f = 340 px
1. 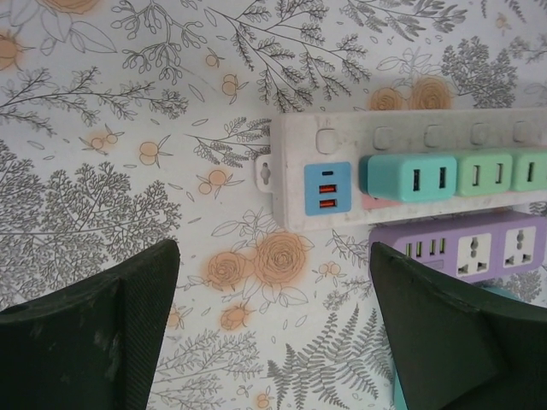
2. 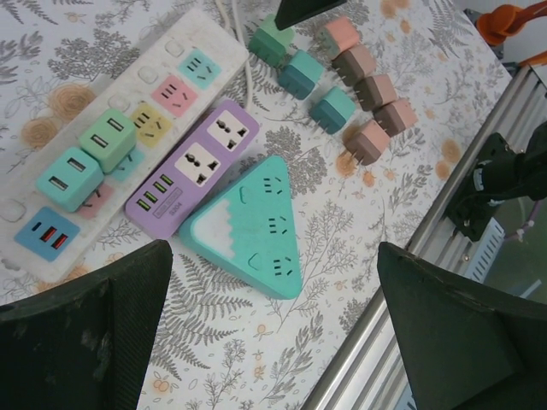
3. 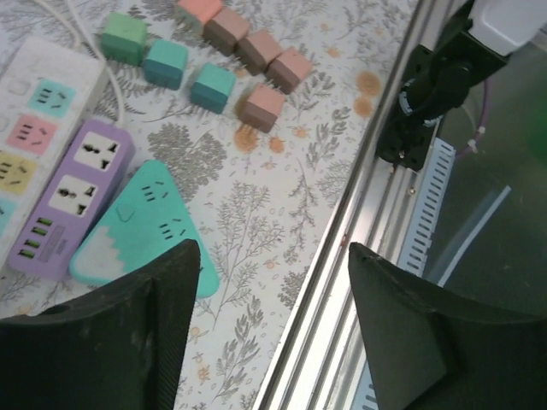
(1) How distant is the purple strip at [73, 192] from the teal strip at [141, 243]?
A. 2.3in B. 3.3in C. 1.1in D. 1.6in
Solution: B.
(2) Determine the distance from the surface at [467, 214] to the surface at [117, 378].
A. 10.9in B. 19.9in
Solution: B.
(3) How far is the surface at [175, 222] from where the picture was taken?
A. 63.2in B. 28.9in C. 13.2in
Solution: C.
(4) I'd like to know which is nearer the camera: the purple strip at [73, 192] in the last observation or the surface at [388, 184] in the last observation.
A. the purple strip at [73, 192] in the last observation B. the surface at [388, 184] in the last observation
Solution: A.
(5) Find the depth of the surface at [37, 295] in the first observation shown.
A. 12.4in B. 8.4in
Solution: B.
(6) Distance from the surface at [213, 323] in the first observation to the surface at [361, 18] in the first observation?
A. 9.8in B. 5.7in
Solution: A.
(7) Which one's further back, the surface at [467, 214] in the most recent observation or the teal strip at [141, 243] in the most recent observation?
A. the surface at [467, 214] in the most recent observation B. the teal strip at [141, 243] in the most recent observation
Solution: A.
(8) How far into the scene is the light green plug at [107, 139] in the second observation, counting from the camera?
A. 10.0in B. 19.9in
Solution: A.
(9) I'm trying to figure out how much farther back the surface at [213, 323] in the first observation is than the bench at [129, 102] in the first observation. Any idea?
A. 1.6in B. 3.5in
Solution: A.
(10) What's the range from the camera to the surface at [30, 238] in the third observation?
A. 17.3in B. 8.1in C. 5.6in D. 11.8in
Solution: D.
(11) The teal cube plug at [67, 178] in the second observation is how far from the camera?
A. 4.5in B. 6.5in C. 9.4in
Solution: C.
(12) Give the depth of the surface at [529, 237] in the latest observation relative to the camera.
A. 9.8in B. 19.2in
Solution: B.
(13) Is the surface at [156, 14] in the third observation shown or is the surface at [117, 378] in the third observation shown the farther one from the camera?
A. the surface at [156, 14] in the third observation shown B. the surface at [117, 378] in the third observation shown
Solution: A.
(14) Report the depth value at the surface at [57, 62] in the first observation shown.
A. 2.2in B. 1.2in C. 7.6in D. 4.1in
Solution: C.
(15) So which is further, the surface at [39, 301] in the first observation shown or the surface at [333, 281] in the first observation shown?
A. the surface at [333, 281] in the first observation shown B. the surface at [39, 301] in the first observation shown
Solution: A.
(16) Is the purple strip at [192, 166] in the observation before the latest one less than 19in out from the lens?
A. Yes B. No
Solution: A.
